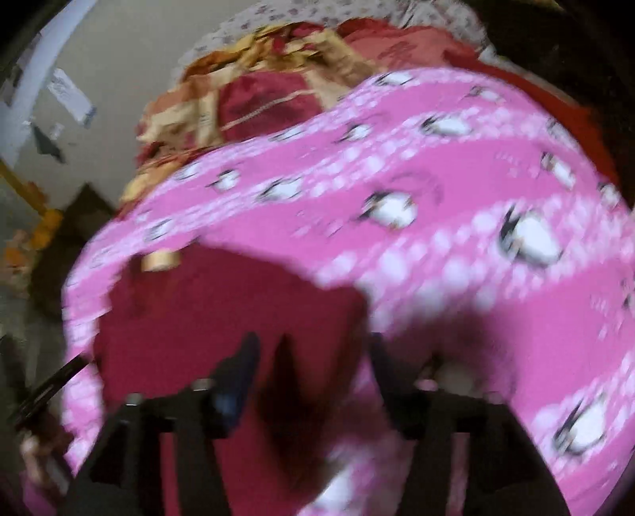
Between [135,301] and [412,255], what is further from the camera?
[135,301]

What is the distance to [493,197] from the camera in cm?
13.2

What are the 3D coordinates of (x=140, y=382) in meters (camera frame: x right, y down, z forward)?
(-0.177, 0.112, 0.185)

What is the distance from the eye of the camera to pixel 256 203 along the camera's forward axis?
0.251 metres

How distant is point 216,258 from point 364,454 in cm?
19.9

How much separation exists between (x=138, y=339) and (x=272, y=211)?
0.675 feet

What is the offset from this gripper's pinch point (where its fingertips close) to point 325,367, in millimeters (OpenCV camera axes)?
(6, 18, 7)

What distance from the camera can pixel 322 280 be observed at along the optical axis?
0.187m

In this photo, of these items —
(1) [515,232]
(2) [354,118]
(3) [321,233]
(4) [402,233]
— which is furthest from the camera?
(2) [354,118]

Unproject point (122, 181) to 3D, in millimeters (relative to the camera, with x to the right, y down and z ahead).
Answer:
(-1320, -638, 1210)

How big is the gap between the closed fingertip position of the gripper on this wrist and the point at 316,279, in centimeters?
6.7

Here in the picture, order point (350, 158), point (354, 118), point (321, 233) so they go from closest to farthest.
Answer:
point (321, 233) → point (350, 158) → point (354, 118)

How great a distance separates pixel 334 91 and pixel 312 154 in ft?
1.149

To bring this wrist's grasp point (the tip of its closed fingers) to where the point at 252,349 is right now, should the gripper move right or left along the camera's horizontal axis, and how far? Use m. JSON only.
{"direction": "left", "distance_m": 0.028}

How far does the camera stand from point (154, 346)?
7.86 inches

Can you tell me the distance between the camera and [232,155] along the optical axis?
1.126ft

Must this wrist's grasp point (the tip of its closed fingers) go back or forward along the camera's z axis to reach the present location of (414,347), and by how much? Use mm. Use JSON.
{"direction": "forward", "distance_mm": 21}

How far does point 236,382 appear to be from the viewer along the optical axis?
3.14 inches

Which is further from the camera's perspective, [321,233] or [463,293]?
[321,233]

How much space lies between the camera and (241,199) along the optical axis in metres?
0.270

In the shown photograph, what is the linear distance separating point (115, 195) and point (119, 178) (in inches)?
7.59

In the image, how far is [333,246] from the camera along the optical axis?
18.9 cm

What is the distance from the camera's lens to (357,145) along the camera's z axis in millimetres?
235

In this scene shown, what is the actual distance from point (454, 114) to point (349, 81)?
0.446 metres

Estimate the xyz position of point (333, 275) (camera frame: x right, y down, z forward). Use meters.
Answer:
(0.015, 0.001, 0.184)

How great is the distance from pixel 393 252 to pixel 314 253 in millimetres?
62

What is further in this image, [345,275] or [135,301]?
[135,301]
